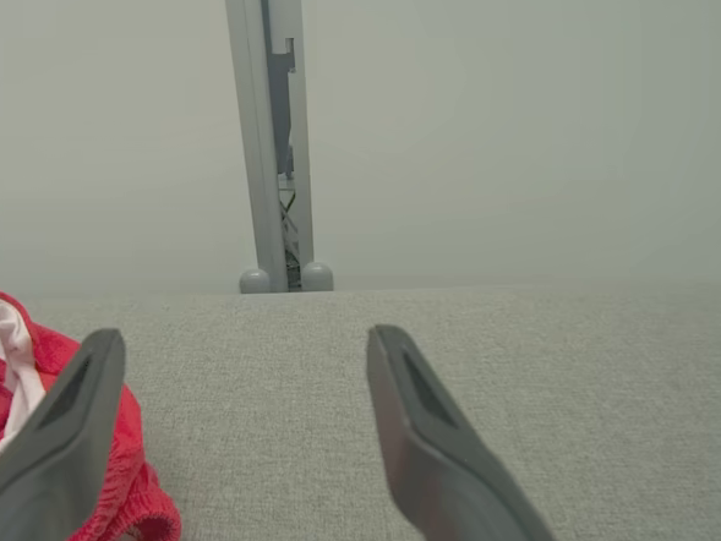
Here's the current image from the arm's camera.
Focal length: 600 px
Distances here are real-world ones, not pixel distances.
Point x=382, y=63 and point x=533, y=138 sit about 0.184m from each other.
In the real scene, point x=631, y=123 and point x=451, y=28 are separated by 0.218m, point to point.
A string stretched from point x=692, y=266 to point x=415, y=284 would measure 0.315m.
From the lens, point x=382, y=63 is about 0.659m away.
